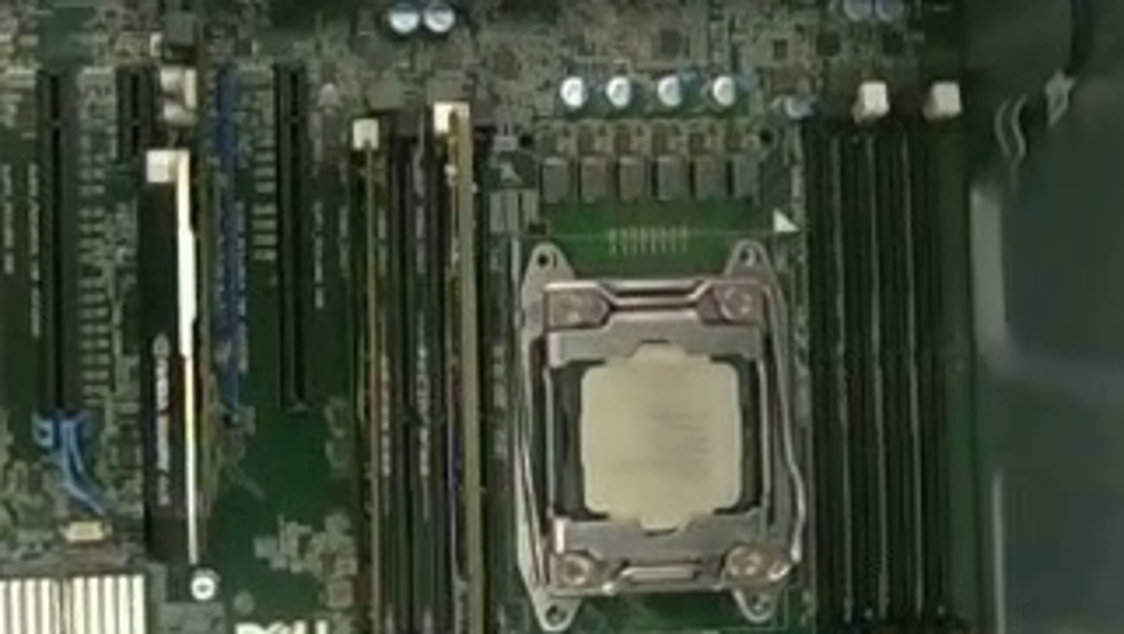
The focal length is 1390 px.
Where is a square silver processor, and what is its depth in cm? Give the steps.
Location: (660, 436)
Endpoints: (655, 344), (667, 529)
Apparent size = √((667 - 655)² + (529 - 344)²) = 185 px
Real size ≈ 4.9 cm
Depth = focal length · real size / apparent size = 1390 · 4.9 / 185 = 36.8 cm
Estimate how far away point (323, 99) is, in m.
0.369
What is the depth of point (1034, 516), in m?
0.357
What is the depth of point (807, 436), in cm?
37.6
